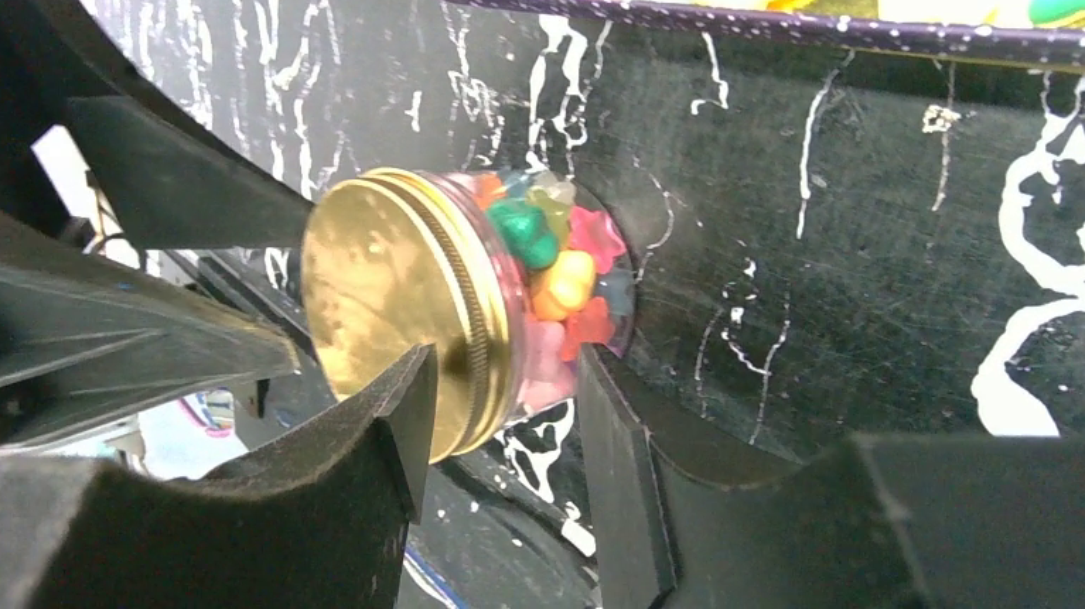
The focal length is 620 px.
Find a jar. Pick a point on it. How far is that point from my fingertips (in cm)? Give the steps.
Where the fingertips would meet: at (506, 354), depth ≈ 14.9 cm
Jar: at (461, 262), depth ≈ 15.0 cm
Ahead = object depth − fingertip depth = 15.0 − 14.9 = 0.1 cm
Right of the fingertips ≈ -1.1 cm
Down from the fingertips ≈ -2.2 cm
Straight-line distance = √(ahead² + right² + down²) = √(0.1² + (-1.1)² + (-2.2)²) = 2.5 cm
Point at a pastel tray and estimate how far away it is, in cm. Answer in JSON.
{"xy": [836, 19], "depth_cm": 9.0}
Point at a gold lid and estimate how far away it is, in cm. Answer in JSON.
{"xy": [399, 277], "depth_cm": 16.0}
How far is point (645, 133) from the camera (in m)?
0.179
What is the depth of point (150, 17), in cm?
45.4
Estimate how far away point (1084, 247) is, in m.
0.116
